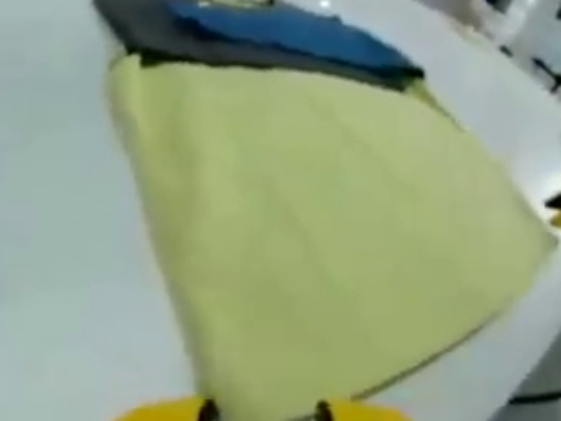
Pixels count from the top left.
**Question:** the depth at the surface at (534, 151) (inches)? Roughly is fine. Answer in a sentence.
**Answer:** The camera is separated from the surface at (534, 151) by 21 inches.

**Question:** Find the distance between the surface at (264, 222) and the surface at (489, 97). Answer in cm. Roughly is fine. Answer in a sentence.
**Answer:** As the crow flies, the surface at (264, 222) to the surface at (489, 97) is 64 centimeters.

